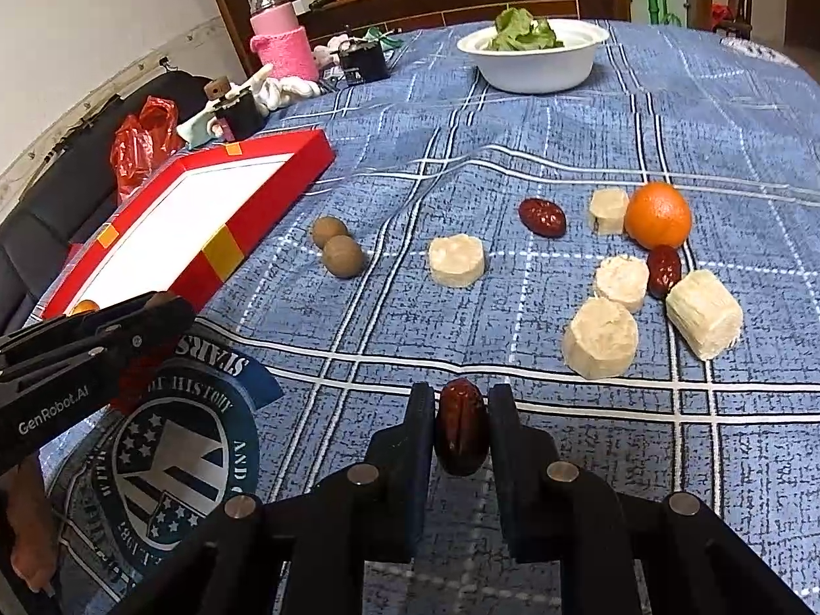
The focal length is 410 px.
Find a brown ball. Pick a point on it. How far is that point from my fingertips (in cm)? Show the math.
Where the fingertips would meet: at (461, 403), depth ≈ 12.9 cm
Brown ball: at (342, 256), depth ≈ 21.1 cm
Forward = object depth − fingertip depth = 21.1 − 12.9 = 8.2 cm
Right of the fingertips ≈ -6.3 cm
Down from the fingertips ≈ -5.5 cm
Straight-line distance = √(forward² + right² + down²) = √(8.2² + (-6.3)² + (-5.5)²) = 11.7 cm
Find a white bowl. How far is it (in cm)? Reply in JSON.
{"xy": [521, 72], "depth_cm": 32.2}
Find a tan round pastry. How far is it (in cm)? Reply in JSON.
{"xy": [602, 333], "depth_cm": 14.8}
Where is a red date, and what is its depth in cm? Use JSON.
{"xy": [543, 217], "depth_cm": 20.7}
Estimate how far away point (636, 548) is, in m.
0.061
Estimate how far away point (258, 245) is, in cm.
26.2
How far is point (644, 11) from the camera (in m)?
0.946
